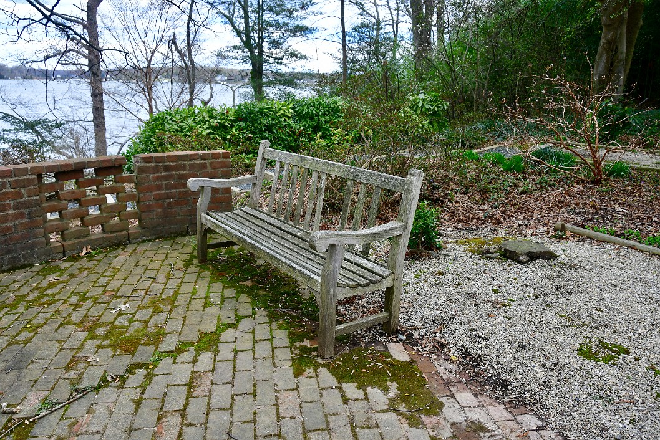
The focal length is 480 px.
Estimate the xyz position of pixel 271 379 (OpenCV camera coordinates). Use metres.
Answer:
(-0.34, 0.92, 2.76)

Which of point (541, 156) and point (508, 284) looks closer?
point (508, 284)

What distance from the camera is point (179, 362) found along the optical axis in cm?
294

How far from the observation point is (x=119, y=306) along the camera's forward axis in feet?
12.2

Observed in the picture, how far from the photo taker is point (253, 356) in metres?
3.01

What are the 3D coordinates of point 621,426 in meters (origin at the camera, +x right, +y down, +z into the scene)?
(1.44, 1.02, 2.36)

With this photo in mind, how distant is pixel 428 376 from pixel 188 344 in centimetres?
154

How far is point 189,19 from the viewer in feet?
15.7

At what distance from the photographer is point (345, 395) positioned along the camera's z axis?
262 centimetres

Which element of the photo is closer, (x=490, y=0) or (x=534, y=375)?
(x=534, y=375)

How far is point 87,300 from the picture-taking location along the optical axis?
12.5ft

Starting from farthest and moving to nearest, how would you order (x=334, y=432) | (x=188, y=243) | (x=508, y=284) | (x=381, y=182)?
(x=188, y=243) → (x=508, y=284) → (x=381, y=182) → (x=334, y=432)

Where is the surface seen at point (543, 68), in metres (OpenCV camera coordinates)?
(5.69, -4.04, 12.79)

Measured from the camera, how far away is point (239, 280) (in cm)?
426

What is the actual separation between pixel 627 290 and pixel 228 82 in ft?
53.8

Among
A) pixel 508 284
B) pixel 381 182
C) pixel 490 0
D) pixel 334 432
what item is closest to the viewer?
pixel 334 432

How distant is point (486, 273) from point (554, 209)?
2.54m

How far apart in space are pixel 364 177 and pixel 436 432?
179cm

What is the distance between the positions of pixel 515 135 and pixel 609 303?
6.57 metres

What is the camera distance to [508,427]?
2.38 metres

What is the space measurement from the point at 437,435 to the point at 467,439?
141mm

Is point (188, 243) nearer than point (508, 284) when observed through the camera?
No

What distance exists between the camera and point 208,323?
3.43m
